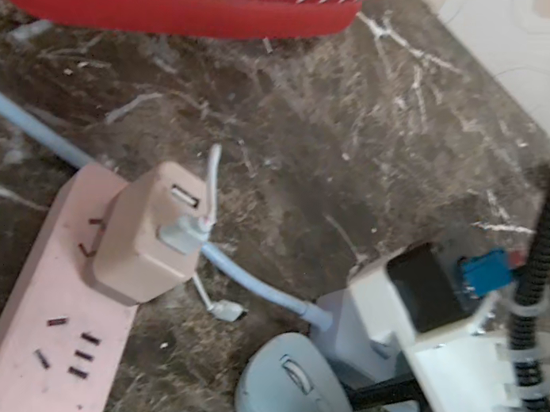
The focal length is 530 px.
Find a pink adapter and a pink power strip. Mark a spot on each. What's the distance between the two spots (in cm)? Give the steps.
Pink adapter: pixel (143, 233), depth ≈ 18.5 cm
Pink power strip: pixel (39, 381), depth ≈ 19.0 cm
Offset in the image plane ≈ 6.3 cm
Depth offset = 19.0 - 18.5 = 0.5 cm
Total distance = √(offset in the image plane² + depth offset²) = √(6.3² + 0.5²) = 6.3 cm
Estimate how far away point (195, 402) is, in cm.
26.3
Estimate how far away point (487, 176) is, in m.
0.580
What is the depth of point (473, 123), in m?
0.592
